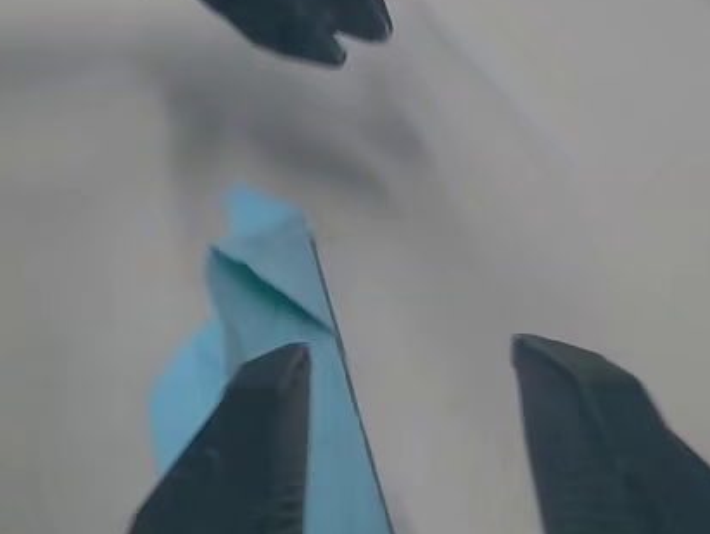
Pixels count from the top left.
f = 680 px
(1) How long would a straight line from the surface at x=410, y=170 to the surface at x=593, y=489 be? Round it.
Solution: They're about 16 cm apart.
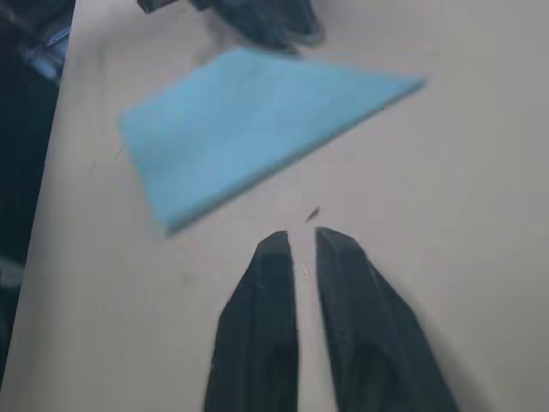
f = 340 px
(2) How long would a straight line from the surface at x=111, y=134 to the surface at x=320, y=128 be? Round it.
Solution: They're about 15 cm apart.
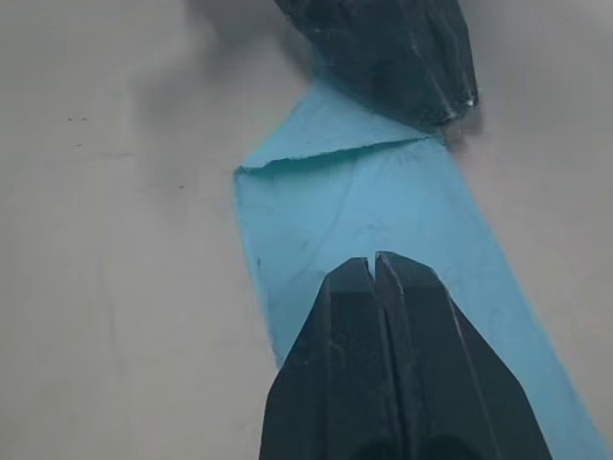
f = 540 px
(3) How long would a straight line from the surface at x=278, y=40 to the surface at x=479, y=232 be? Round it.
Solution: They're about 8 cm apart.
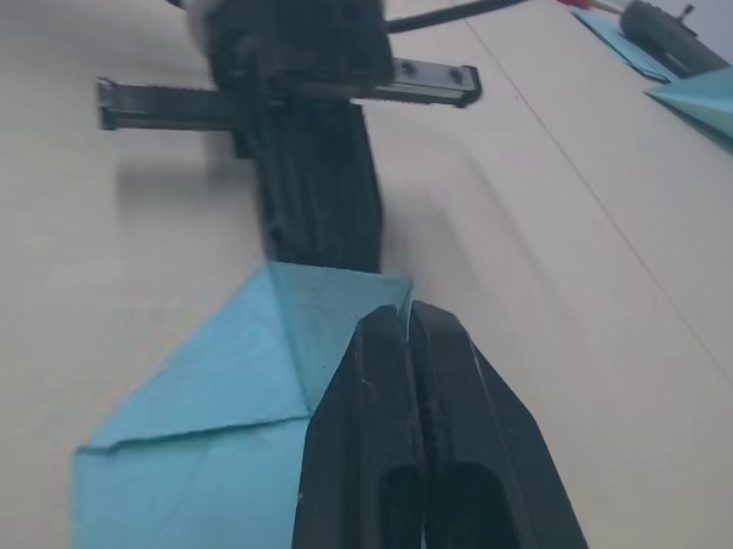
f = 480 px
(4) How long would a straight line from the surface at x=329, y=33 to the surface at x=670, y=33 be? Round it.
Solution: They're about 55 cm apart.
